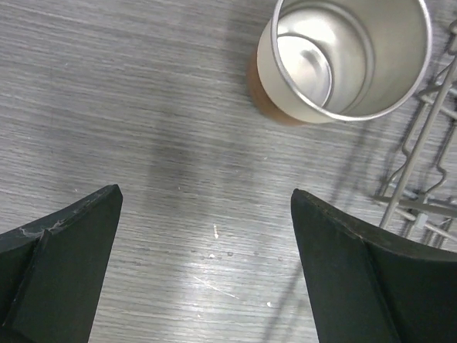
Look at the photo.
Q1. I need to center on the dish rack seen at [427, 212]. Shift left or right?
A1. right

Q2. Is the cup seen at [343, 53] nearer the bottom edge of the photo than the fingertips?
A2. no

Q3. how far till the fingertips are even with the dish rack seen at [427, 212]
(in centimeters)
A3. around 3.2 centimeters

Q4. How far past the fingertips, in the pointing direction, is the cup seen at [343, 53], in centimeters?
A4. around 10.0 centimeters

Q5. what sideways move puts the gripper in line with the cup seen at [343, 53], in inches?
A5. right: 3.6 inches

